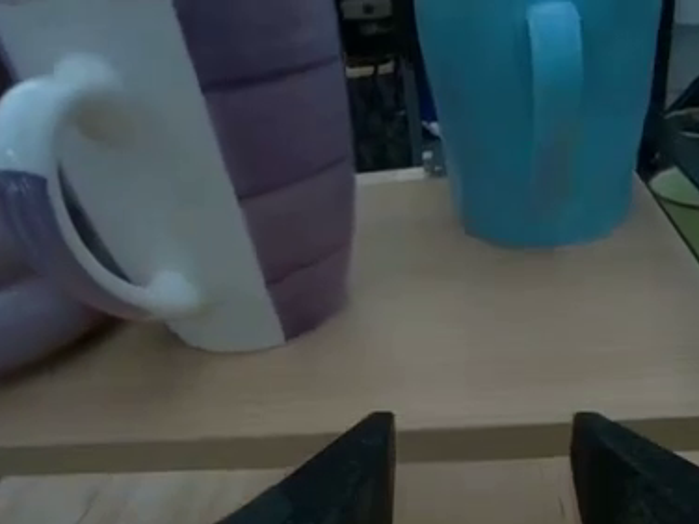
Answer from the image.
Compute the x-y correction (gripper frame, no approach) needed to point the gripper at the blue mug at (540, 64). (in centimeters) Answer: right: 1.9 cm; up: 7.1 cm
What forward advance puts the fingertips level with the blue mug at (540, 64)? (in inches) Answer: 3.7 in
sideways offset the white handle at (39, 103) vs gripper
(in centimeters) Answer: left: 9.0 cm
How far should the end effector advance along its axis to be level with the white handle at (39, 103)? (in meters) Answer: 0.031 m
